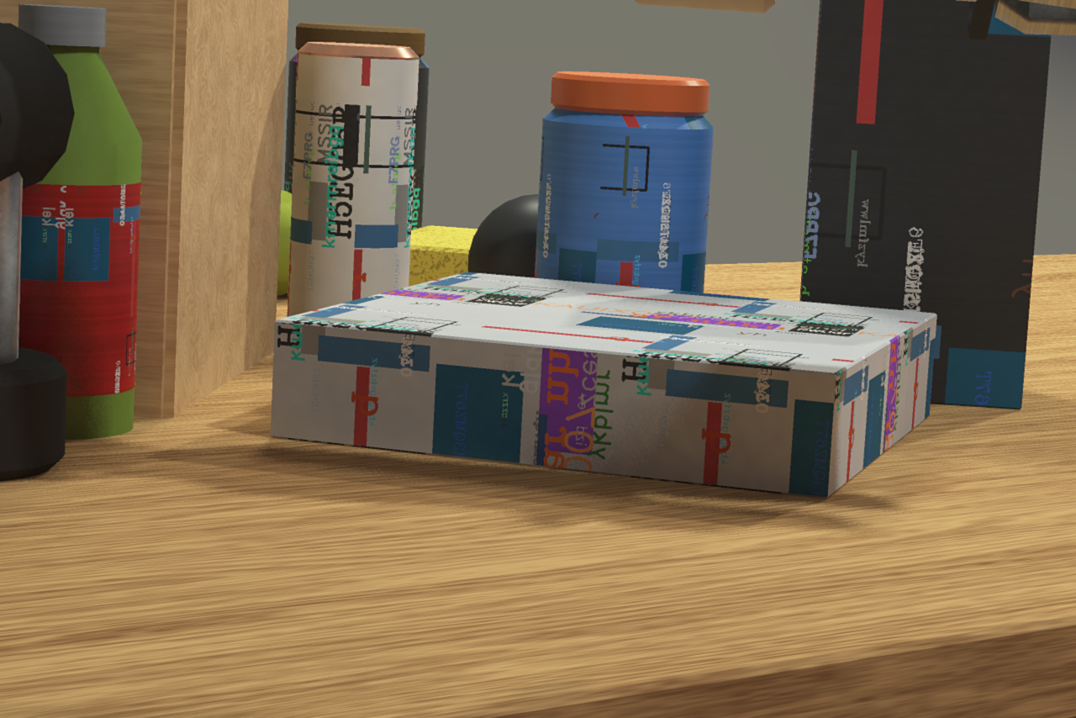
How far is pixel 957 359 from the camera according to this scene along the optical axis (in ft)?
3.549

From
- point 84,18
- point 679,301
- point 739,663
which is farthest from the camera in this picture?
point 679,301

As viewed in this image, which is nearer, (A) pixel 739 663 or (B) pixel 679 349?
(A) pixel 739 663

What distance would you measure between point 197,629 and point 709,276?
922 mm

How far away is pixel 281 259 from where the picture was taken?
130.2cm

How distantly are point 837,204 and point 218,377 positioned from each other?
10.40 inches

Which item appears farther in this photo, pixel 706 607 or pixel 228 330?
pixel 228 330

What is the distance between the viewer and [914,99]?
3.507ft

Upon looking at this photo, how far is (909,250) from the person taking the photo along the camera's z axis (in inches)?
42.42

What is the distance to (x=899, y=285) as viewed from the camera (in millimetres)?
1080

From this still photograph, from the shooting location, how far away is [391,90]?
3.680 feet

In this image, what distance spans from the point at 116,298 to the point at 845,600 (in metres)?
0.308

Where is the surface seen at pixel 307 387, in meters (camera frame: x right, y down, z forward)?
(-0.081, 0.010, 0.917)

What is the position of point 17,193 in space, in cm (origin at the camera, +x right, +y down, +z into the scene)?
(-16.5, -5.2, 82.9)

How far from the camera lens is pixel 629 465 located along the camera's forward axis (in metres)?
0.883

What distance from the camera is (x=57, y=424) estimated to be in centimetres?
83.6

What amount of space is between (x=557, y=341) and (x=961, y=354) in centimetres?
24.9
